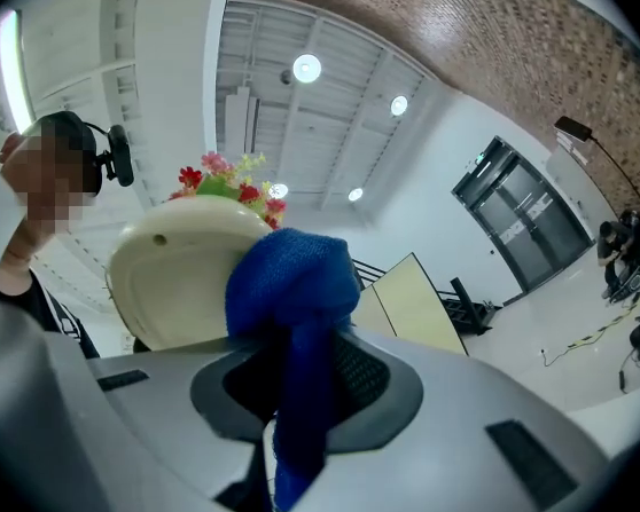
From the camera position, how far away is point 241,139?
3.458 m

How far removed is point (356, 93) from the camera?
343.2 centimetres

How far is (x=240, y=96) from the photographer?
8.499 ft

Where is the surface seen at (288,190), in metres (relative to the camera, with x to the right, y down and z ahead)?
(-1.075, -2.238, 5.615)

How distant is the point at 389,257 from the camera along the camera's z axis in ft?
20.300

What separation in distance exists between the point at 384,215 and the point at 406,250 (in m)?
1.519

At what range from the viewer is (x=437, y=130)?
3.658 m

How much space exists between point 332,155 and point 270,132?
6.848 ft

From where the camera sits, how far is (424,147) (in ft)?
13.636

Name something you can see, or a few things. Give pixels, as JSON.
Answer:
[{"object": "cloth", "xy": [289, 284]}]

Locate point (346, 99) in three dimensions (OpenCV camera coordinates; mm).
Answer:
(767, -4110, 3520)

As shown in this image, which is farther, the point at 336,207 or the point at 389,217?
the point at 336,207

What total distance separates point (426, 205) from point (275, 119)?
4.814m

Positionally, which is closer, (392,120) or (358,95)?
(358,95)

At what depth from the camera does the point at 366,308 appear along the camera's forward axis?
281.7cm

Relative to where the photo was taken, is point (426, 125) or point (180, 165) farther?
point (426, 125)

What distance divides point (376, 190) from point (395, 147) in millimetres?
1711

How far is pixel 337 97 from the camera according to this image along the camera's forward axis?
11.298 feet
